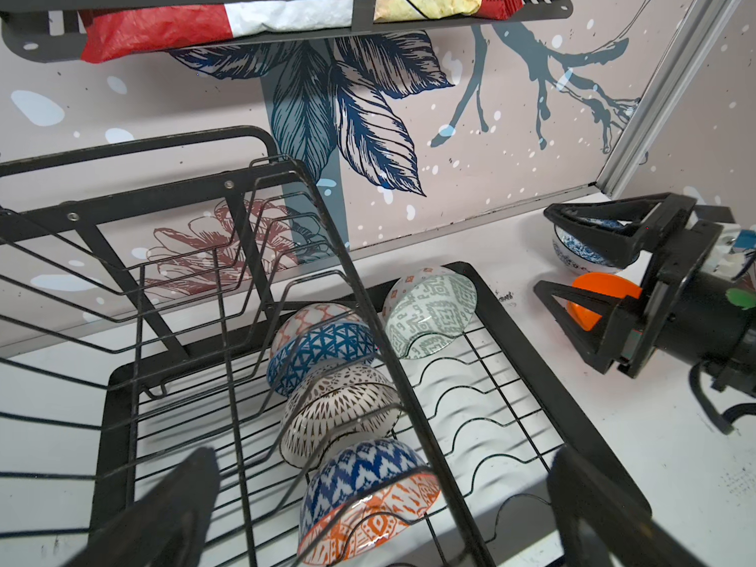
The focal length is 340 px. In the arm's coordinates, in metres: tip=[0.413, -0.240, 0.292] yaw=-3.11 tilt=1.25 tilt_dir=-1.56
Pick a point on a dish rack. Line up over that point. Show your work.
Dish rack: at (169, 402)
Spot straight below the gripper: (366, 555)
Gap right in the image: about -0.215 m
Gap up in the image: about 0.134 m
Image right, in the arm's axes = (cos(yaw), sin(yaw)) = (cos(-3.11), sin(-3.11)) = (-1.000, -0.032)
Image up, in the arm's axes = (-sin(yaw), cos(yaw)) = (0.032, -1.000)
Move = gap right * image right + gap up * image up = -0.215 * (-1.000, -0.032) + 0.134 * (0.032, -1.000) = (0.219, -0.127) m
Goal = tip + move = (0.413, -0.240) + (0.219, -0.127) = (0.632, -0.367) m
Length of the move = sqrt(0.219^2 + (-0.127)^2) = 0.253 m
Lined up to begin with (within 0.02 m)? 0.253 >= 0.02, so no
